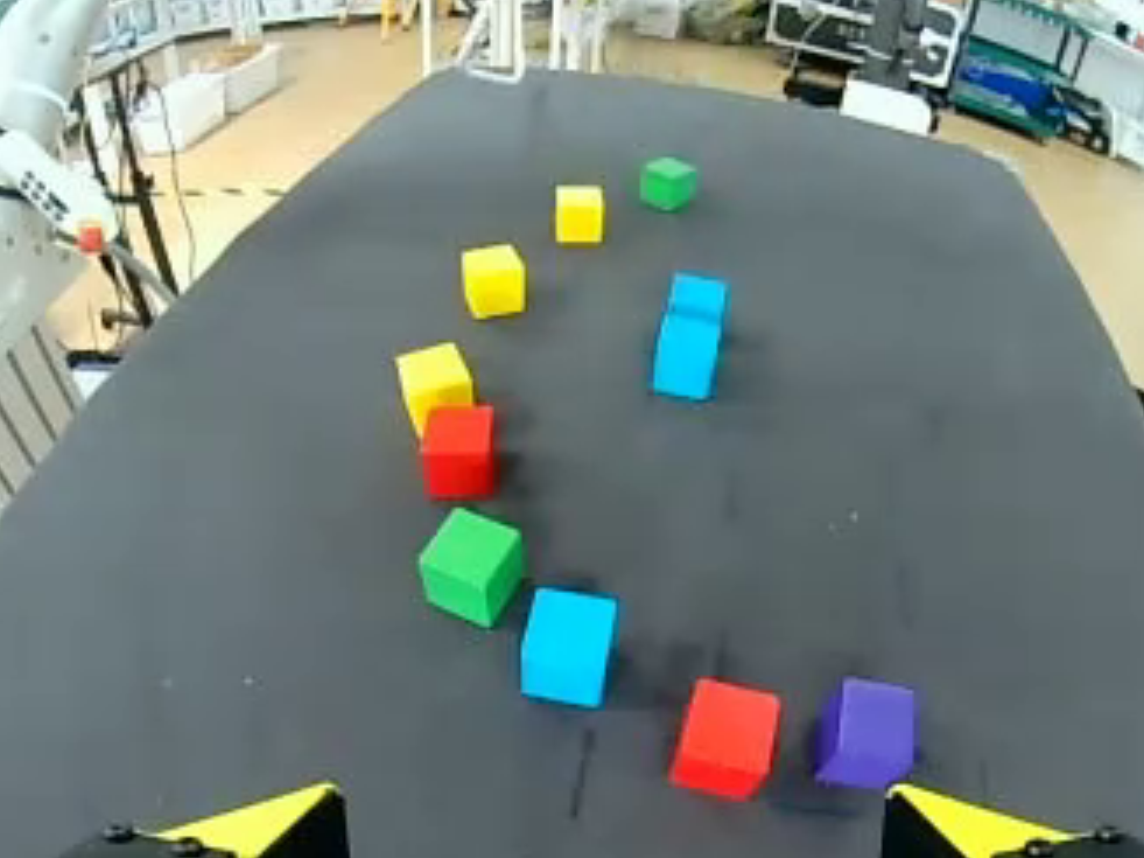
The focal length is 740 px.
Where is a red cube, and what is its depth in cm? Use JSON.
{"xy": [725, 740], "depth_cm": 23.7}
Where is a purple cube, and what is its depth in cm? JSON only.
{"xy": [865, 733], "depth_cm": 24.3}
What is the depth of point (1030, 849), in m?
0.076
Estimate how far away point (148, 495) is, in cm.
31.6
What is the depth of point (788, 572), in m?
0.317
